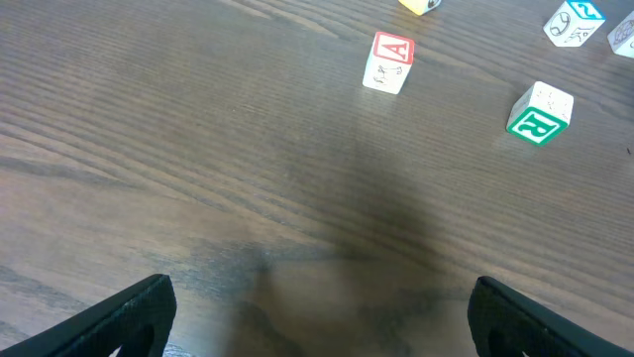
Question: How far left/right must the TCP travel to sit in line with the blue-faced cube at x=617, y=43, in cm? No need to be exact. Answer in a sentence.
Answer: The lateral shift required before the jaws line up with the blue-faced cube at x=617, y=43 is 30cm to the right.

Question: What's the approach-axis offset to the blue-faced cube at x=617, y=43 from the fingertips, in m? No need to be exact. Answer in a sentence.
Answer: The forward offset of the blue-faced cube at x=617, y=43 from the gripper's fingertips along the gripper's pointing direction is 0.28m.

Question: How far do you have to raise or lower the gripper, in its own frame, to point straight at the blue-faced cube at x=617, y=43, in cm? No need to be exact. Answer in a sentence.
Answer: The up/down move of the end effector in its own frame that lines it up with the blue-faced cube at x=617, y=43 is 5cm up.

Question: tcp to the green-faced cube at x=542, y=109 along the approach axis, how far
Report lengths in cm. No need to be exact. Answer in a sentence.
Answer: The forward distance from the fingertips along the tool axis to the green-faced cube at x=542, y=109 is 15cm.

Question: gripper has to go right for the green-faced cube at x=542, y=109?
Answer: Yep.

